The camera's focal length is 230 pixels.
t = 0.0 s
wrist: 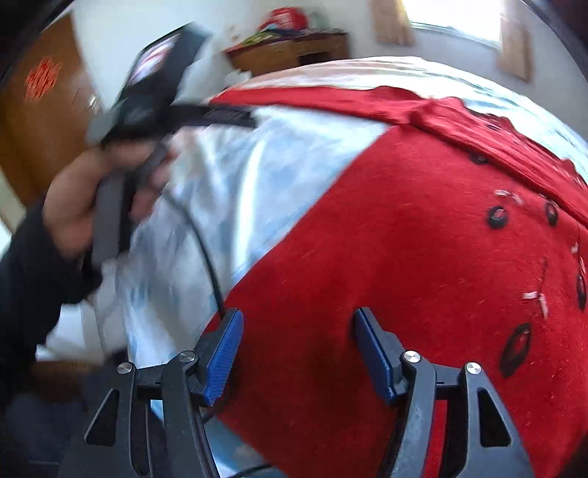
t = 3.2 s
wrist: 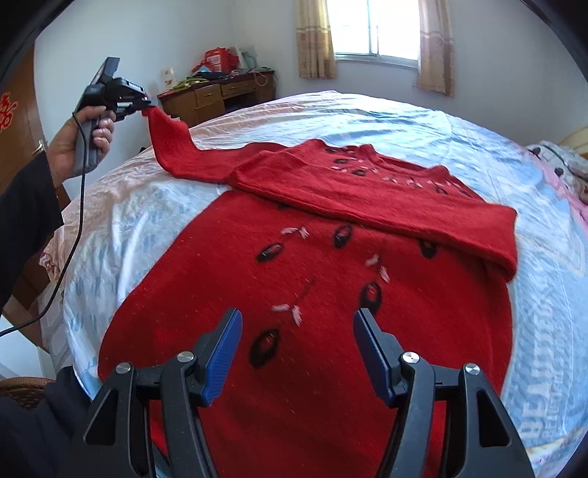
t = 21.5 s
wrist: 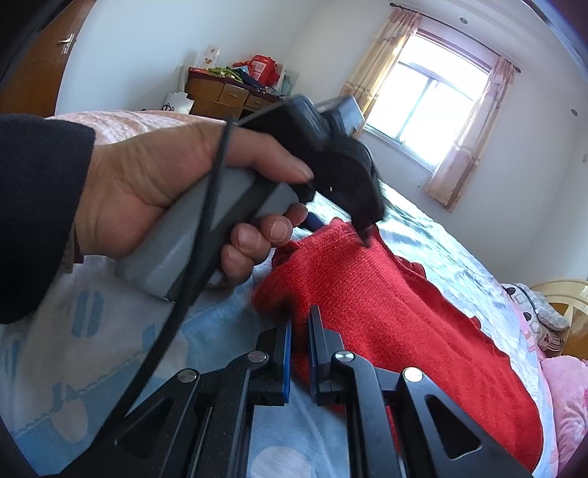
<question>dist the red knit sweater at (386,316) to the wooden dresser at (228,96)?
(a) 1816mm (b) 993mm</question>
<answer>(a) 1816mm</answer>
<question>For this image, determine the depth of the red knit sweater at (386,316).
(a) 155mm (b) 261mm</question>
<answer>(a) 155mm</answer>
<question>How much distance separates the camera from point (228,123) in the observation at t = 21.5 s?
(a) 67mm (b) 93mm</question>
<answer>(b) 93mm</answer>
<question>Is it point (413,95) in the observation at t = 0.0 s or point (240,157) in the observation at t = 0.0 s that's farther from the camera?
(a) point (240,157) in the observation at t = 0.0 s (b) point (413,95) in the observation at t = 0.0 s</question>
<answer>(b) point (413,95) in the observation at t = 0.0 s</answer>
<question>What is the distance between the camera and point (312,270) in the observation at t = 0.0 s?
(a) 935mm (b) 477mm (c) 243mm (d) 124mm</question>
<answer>(d) 124mm</answer>
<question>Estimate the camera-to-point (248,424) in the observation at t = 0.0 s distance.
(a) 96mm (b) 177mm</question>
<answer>(a) 96mm</answer>
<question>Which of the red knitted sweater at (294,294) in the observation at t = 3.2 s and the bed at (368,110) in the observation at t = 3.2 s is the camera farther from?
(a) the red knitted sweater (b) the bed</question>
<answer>(b) the bed</answer>
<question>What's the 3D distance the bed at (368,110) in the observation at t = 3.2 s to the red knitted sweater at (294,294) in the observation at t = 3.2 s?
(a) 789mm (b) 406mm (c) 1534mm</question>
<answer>(a) 789mm</answer>
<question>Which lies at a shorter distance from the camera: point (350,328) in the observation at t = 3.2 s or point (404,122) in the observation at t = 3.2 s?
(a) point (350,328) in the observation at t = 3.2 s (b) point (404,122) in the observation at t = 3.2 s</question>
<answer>(a) point (350,328) in the observation at t = 3.2 s</answer>
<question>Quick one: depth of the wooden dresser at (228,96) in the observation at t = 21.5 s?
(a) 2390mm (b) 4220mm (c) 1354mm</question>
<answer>(c) 1354mm</answer>
